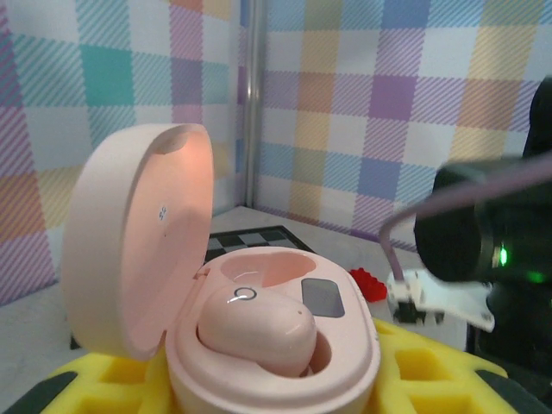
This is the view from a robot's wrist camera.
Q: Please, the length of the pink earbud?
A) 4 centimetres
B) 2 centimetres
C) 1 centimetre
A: B) 2 centimetres
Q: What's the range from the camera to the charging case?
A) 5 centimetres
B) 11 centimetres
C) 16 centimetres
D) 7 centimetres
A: A) 5 centimetres
